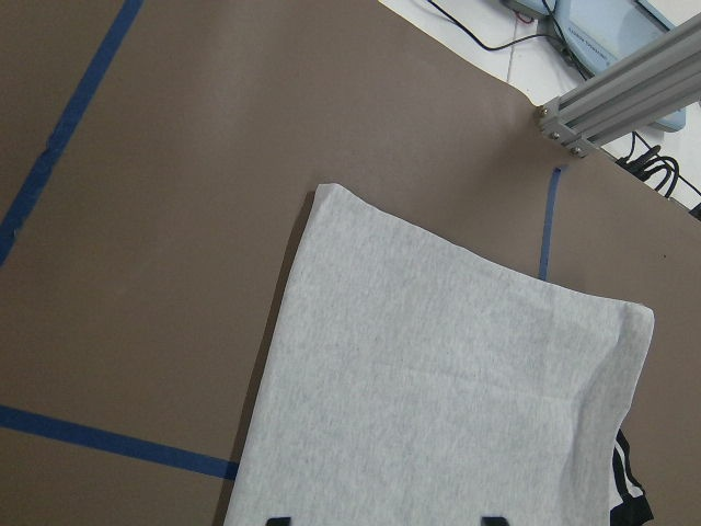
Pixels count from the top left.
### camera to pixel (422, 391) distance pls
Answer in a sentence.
The depth of pixel (422, 391) is 38.5 centimetres.

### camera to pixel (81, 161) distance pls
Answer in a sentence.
The depth of pixel (81, 161) is 30.8 centimetres.

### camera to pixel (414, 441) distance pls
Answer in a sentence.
The depth of pixel (414, 441) is 37.3 centimetres.

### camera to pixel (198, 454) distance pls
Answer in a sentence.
The depth of pixel (198, 454) is 30.1 centimetres.

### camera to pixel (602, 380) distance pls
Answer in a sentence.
The depth of pixel (602, 380) is 48.0 centimetres.

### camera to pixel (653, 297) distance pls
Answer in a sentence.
The depth of pixel (653, 297) is 55.4 centimetres.

